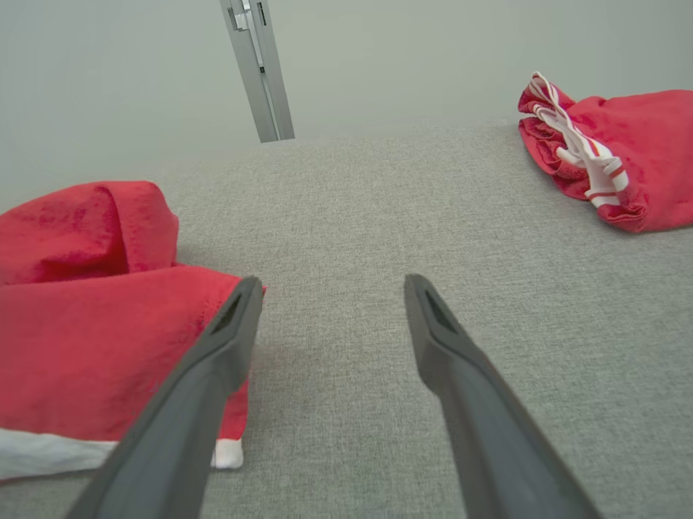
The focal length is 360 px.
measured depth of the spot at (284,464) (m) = 0.155
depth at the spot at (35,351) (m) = 0.139
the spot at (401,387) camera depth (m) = 0.173
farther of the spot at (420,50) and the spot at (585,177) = spot at (420,50)
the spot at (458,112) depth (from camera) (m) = 0.712
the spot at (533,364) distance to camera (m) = 0.176
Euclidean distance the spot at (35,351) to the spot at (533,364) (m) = 0.225
